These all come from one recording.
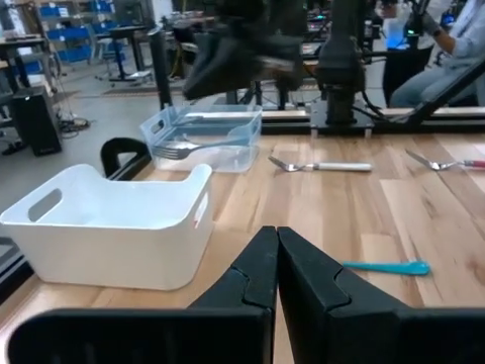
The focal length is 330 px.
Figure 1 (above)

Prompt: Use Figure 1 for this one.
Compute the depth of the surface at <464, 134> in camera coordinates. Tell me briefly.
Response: The surface at <464, 134> sits 628 millimetres from the camera.

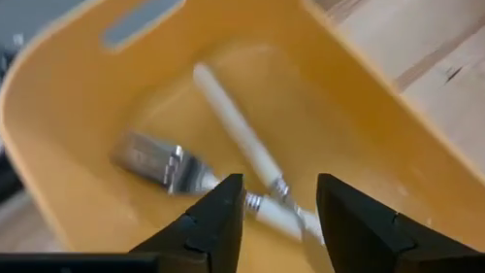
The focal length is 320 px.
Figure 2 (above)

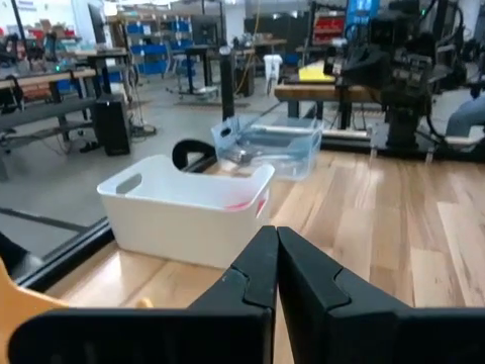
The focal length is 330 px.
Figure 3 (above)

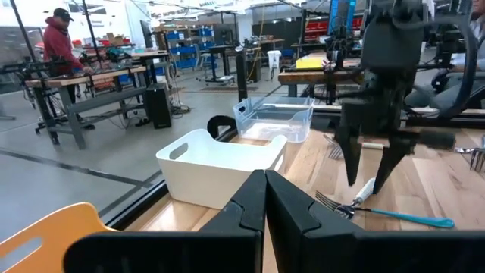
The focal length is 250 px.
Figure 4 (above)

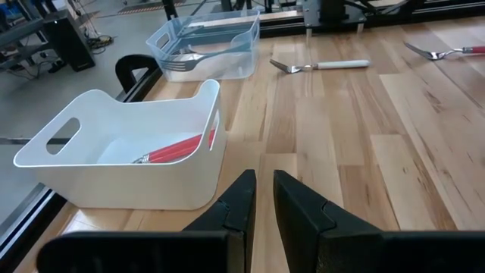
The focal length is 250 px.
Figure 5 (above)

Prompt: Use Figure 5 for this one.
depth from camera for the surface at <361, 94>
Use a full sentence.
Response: The camera's distance to the surface at <361, 94> comes out to 364 millimetres.

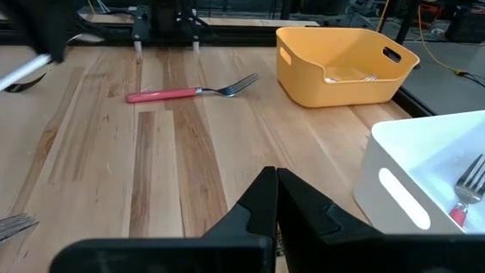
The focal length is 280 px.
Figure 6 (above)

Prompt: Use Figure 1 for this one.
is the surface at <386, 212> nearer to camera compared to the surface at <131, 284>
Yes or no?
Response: No

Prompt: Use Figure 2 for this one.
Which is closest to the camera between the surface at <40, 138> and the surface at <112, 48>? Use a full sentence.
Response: Between the surface at <40, 138> and the surface at <112, 48>, the one that comes first in depth is the surface at <40, 138>.

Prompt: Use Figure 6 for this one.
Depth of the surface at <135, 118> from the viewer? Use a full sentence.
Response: From the look of it, the surface at <135, 118> is 365 millimetres from the camera.

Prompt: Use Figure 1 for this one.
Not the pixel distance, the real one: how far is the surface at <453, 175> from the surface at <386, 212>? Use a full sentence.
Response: Measured point to point, the surface at <453, 175> and the surface at <386, 212> are 162 millimetres apart.

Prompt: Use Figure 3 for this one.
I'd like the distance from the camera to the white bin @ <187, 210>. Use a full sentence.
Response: The white bin @ <187, 210> has a depth from the camera of 346 millimetres.

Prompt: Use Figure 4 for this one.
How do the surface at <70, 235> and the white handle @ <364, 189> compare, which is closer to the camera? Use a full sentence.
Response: The surface at <70, 235> and the white handle @ <364, 189> differ in depth, and the closer of them is the surface at <70, 235>.

